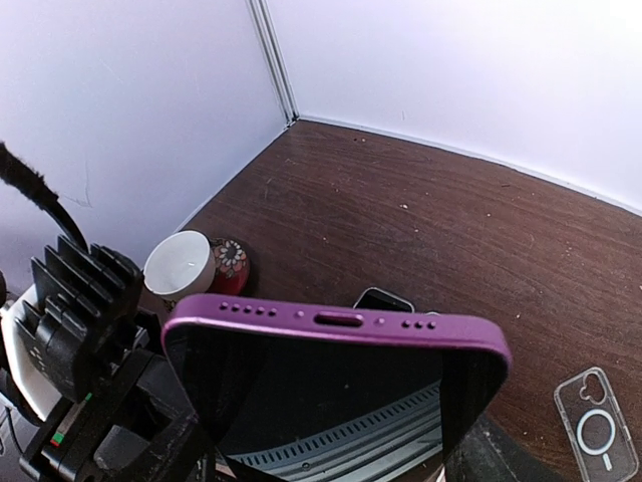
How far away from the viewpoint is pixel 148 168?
1.928 feet

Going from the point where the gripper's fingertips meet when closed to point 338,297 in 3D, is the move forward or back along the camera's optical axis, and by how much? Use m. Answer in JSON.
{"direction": "forward", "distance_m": 0.370}

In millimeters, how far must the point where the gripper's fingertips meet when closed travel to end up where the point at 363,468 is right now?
18

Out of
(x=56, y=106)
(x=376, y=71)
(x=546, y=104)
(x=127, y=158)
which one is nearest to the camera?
(x=56, y=106)

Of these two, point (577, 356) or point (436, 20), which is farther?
point (436, 20)

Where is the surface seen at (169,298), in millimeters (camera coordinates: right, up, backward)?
(-225, -86, -449)

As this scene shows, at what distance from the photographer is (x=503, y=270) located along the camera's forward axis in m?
0.43

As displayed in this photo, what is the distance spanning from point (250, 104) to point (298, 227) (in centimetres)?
37.0

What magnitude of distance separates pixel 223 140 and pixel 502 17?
1.992 ft

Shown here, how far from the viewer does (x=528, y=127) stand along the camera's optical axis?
1.661ft

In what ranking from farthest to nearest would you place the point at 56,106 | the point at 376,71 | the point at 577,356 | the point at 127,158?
the point at 376,71 → the point at 127,158 → the point at 56,106 → the point at 577,356

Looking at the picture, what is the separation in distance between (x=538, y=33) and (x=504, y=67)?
89 millimetres

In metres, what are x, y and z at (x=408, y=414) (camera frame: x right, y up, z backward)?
(0.019, -0.039, -0.068)

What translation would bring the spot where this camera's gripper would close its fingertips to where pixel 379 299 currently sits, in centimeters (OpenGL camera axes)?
(6.8, -2.5, -34.4)

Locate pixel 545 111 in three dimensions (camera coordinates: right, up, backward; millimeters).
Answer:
(371, 214, -467)

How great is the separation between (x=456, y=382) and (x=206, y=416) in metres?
0.06

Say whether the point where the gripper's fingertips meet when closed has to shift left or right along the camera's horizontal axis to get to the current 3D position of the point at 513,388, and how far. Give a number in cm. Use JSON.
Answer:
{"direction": "right", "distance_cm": 21.7}

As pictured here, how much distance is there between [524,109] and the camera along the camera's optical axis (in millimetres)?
490

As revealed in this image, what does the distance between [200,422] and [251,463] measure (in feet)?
0.08

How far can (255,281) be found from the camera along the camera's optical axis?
1.666 feet

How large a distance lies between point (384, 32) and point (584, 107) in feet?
1.24

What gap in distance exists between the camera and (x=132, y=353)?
5.46 inches

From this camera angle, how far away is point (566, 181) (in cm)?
52.2

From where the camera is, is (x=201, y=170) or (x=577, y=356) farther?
(x=201, y=170)

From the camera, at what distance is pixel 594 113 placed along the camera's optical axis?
40.7 centimetres

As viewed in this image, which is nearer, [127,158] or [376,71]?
[127,158]

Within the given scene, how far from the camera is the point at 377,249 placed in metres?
0.50
